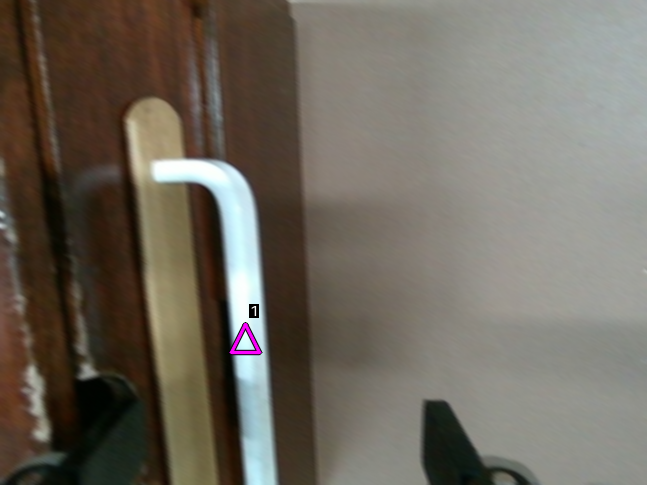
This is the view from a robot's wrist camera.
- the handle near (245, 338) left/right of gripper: left
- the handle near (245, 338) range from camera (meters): 0.162
